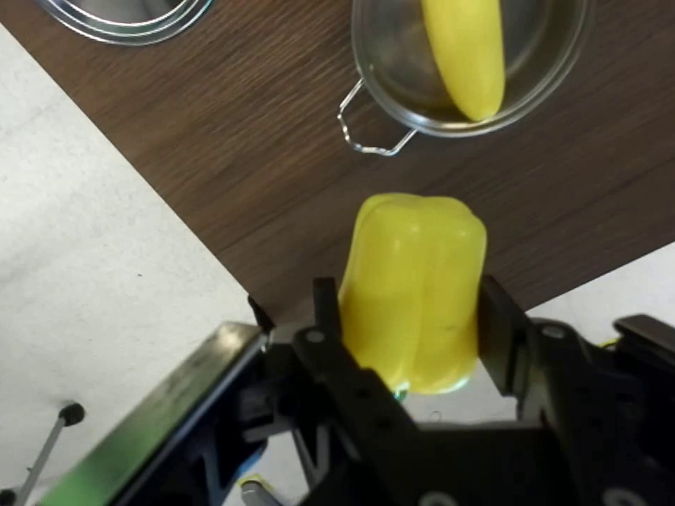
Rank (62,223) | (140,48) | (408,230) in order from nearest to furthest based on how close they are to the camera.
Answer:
(408,230) < (140,48) < (62,223)

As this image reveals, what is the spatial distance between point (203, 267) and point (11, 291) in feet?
1.445

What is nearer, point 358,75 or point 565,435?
point 565,435

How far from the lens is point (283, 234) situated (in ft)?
1.013

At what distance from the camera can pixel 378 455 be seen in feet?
0.253

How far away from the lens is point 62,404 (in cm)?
132.6

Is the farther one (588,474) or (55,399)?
(55,399)

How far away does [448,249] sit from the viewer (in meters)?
0.157

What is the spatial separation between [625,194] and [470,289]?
19.2 cm

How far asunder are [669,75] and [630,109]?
0.074 feet

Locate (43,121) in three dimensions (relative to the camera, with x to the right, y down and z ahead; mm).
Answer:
(-543, -242, 938)

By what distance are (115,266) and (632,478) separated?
1160 millimetres

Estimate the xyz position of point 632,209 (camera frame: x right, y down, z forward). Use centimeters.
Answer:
(17.2, -2.5, 30.7)

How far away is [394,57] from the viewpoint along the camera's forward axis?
25.1 centimetres

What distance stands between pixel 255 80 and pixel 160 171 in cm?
7.5

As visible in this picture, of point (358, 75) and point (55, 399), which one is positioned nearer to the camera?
point (358, 75)

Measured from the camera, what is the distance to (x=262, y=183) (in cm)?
29.2

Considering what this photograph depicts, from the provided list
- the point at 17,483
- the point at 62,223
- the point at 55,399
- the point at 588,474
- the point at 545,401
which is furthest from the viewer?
the point at 17,483

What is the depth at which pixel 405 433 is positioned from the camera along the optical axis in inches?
3.30

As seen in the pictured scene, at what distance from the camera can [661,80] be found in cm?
26.9

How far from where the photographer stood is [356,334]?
0.161m

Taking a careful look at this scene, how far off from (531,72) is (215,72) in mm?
155

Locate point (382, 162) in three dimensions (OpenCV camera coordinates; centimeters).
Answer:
(2.5, -5.0, 28.7)
